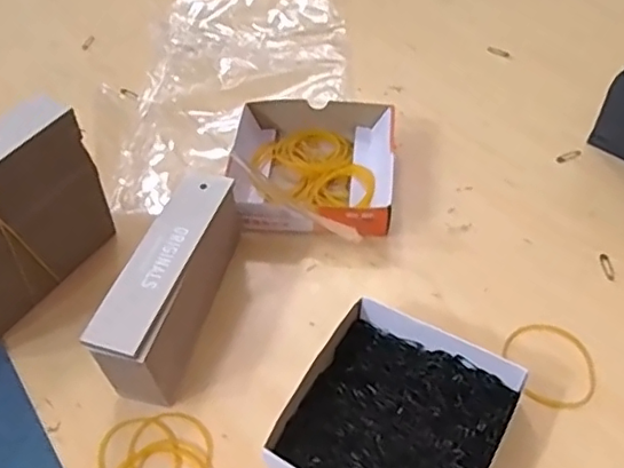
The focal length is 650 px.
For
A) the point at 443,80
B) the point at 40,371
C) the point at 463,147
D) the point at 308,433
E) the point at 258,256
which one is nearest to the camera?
the point at 308,433

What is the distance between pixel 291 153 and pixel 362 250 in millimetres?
97

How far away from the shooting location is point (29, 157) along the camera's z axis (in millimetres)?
344

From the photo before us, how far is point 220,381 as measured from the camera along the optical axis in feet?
1.185

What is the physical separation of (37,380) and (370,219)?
21.9 cm

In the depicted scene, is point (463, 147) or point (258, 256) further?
point (463, 147)

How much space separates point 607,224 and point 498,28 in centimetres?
22.7

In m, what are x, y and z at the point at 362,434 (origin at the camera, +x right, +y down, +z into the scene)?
(0.026, 0.102, 0.330)

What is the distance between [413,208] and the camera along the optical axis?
43.7cm

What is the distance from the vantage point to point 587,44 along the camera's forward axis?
21.83 inches

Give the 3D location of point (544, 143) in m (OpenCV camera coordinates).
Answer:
(0.167, -0.065, 0.477)

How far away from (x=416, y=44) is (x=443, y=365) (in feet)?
1.016

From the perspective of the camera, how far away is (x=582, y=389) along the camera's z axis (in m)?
0.351

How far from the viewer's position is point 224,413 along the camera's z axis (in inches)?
13.73

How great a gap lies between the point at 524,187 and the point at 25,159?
12.44 inches

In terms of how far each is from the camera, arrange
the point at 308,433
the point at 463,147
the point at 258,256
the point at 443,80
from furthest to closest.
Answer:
the point at 443,80
the point at 463,147
the point at 258,256
the point at 308,433

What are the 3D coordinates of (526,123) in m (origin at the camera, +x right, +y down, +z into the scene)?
(0.159, -0.082, 0.494)

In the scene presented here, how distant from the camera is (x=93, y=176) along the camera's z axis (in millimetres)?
389

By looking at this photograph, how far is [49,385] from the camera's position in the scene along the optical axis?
1.196ft

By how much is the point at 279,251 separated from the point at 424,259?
0.092m

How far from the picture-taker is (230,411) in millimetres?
350

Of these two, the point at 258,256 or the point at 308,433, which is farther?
the point at 258,256

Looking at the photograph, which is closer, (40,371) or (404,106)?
(40,371)
